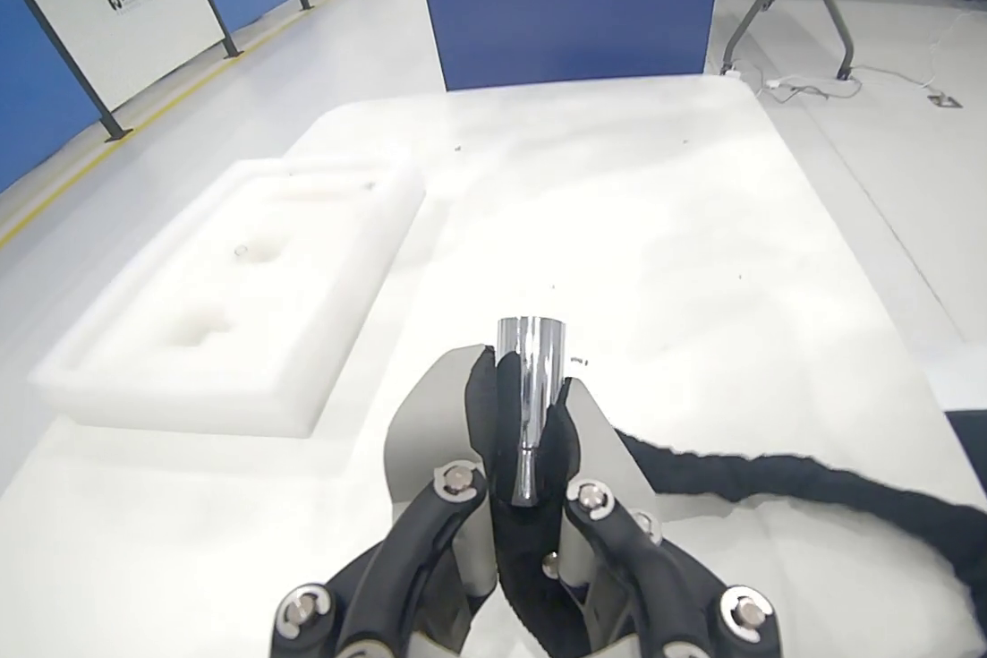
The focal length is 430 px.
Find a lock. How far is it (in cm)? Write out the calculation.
Position in the image: (529, 367)
Edge pixels: (531, 316), (531, 501)
Size in pixels = 501 - 316 = 185 px
Physical size ≈ 5.1 cm
Depth = focal length × physical size / size in pixels = 430 × 5.1 / 185 = 11.9 cm
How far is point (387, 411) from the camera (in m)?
0.271
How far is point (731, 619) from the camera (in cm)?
7.1
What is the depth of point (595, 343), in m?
0.290
